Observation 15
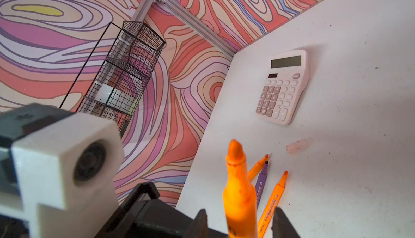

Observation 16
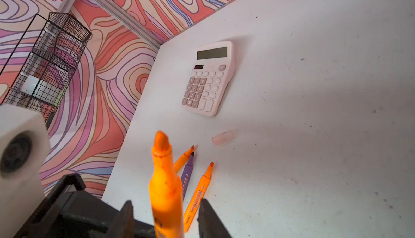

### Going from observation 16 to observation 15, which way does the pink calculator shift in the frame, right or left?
Right.

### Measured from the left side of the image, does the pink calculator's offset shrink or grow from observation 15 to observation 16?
Shrink.

